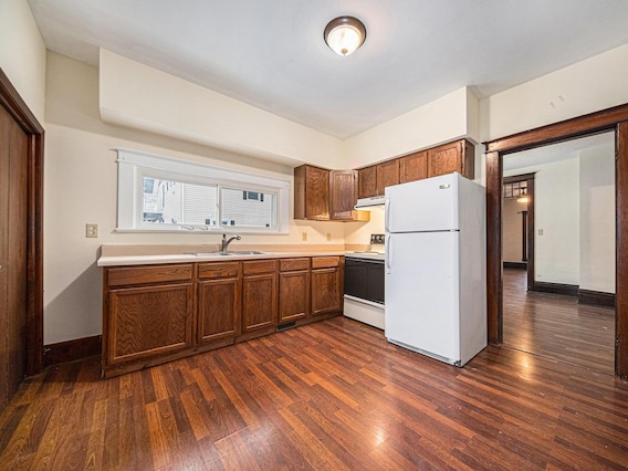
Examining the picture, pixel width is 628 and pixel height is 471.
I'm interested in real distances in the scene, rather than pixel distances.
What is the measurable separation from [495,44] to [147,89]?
2.98 m

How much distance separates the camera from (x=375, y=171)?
357cm

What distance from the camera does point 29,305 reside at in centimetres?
219

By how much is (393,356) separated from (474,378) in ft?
2.18

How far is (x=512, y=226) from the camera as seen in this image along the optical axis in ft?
28.7

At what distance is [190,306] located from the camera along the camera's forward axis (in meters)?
2.42

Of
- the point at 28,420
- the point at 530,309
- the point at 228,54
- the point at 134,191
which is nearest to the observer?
the point at 28,420

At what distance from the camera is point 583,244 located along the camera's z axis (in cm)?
419

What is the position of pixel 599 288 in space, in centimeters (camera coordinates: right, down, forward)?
(462, 85, 395)

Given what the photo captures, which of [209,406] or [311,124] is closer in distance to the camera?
[209,406]

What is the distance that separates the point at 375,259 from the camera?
3102 millimetres

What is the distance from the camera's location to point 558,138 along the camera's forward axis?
88.2 inches

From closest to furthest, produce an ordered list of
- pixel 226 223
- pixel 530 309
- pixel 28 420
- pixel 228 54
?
pixel 28 420 < pixel 228 54 < pixel 226 223 < pixel 530 309

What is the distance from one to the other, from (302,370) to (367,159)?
2762 mm

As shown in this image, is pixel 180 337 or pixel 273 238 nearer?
pixel 180 337

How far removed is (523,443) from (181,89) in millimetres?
3723

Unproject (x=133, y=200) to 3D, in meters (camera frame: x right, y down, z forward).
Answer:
(-1.75, -0.34, 2.66)

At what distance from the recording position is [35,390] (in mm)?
1944

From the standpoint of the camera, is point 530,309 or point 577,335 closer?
point 577,335

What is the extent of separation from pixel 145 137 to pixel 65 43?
820mm

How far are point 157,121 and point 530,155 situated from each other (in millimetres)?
5693

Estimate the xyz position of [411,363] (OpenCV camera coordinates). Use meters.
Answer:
(0.87, 1.13, 2.26)

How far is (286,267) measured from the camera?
3064 mm
